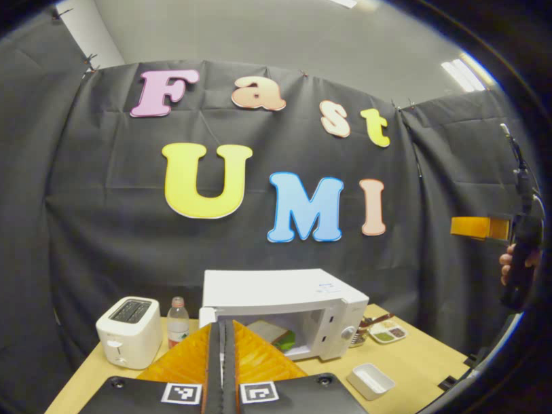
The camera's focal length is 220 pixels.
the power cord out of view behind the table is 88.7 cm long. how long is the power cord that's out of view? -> the power cord is 88.7 cm long.
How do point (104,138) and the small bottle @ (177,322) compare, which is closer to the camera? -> the small bottle @ (177,322)
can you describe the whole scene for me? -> a gripper with orange fingers points at a light wooden table holding a white toaster, a bottle, an open white microwave and some small containers. behind it, big colorful letters are stuck on a black backdrop. someone's hand is partly visible at the right edge.
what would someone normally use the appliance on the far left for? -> it's a toaster, so it's normally used for toasting slices of bread.
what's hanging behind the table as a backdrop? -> there's black sheeting hung up behind the table.
